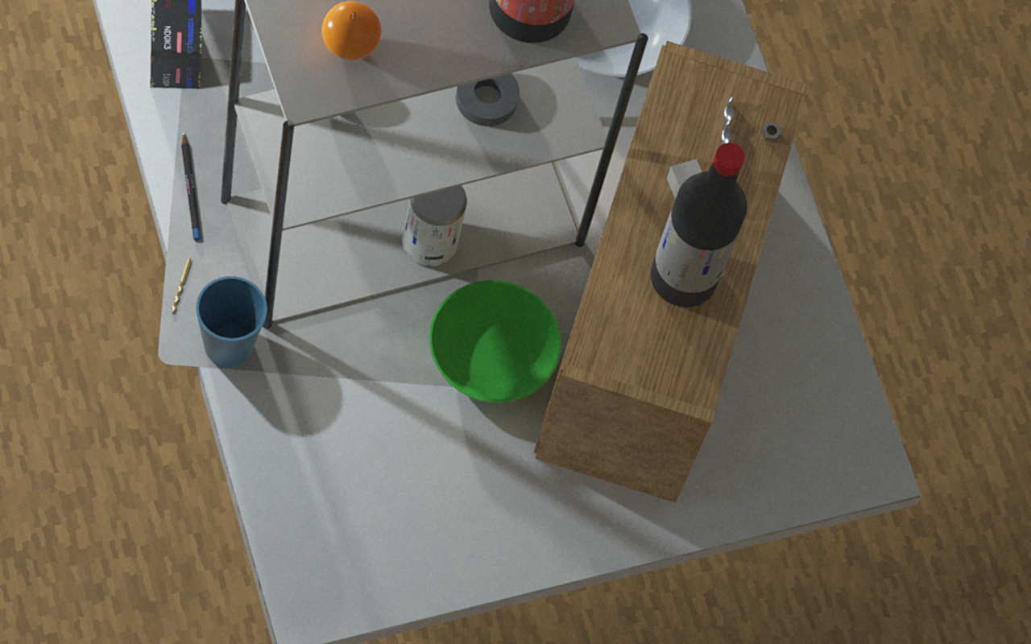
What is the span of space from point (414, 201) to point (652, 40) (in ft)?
1.427

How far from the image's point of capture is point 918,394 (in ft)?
15.702

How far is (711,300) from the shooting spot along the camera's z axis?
3.697 meters

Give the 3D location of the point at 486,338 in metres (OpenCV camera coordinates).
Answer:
(-0.034, 0.019, 3.919)

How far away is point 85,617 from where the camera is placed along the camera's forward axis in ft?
14.813

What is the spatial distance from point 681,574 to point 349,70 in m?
1.380

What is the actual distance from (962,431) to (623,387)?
1244 millimetres

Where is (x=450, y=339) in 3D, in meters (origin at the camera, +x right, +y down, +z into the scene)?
(-0.076, 0.020, 3.905)

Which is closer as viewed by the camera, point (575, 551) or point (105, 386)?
point (575, 551)

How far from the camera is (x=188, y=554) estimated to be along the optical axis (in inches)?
179.81

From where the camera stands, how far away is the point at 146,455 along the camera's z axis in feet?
15.150

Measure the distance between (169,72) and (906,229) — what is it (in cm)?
135.6

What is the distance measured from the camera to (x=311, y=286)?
3.918 m

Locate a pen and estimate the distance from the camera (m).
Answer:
[190, 189], 3.947 m

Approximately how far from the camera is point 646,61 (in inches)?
160.43

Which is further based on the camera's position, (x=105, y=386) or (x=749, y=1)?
(x=749, y=1)

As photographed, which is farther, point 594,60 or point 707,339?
point 594,60

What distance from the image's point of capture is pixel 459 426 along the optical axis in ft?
12.714
